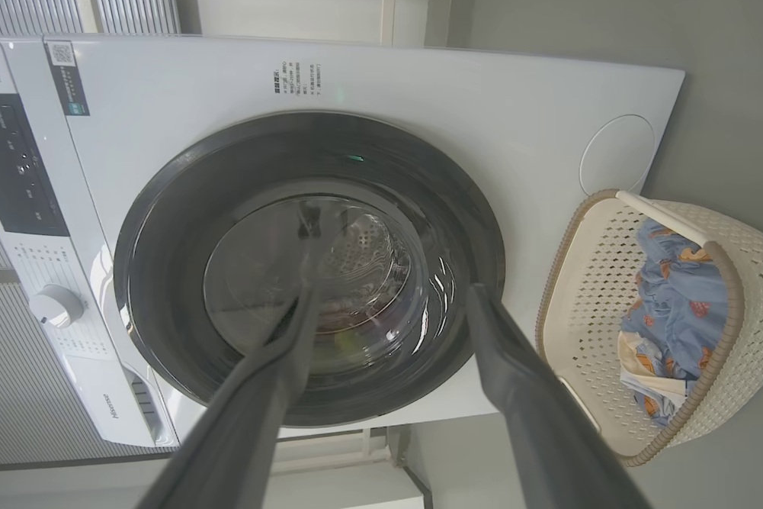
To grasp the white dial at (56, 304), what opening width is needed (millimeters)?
55 mm
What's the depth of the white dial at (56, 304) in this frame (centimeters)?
43.5 cm
